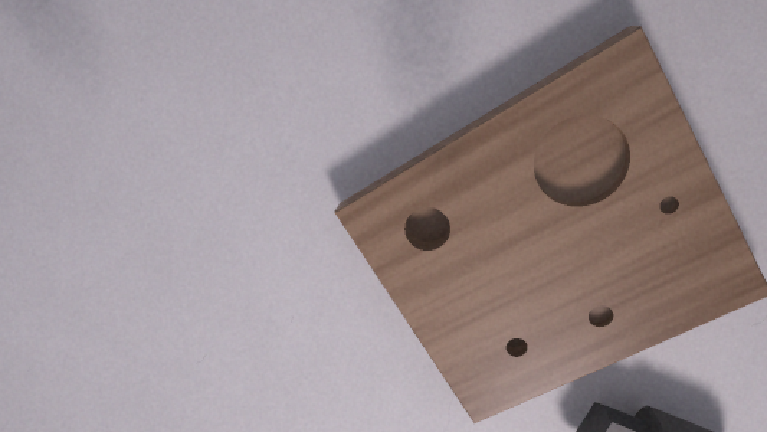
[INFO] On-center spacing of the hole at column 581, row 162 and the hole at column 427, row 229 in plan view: 4.5 cm
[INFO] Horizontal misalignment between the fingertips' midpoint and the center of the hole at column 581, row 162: 8.1 cm
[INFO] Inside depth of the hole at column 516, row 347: 0.6 cm
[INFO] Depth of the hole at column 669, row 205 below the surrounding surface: 0.3 cm
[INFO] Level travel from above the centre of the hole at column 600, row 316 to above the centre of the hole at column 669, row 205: 3.6 cm
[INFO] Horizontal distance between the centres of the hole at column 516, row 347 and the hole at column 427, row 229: 4.6 cm
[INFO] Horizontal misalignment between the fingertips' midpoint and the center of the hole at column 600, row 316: 7.3 cm
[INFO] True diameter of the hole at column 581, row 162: 2.5 cm
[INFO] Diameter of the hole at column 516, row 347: 0.6 cm
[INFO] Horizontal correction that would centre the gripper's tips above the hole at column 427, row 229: 3.8 cm
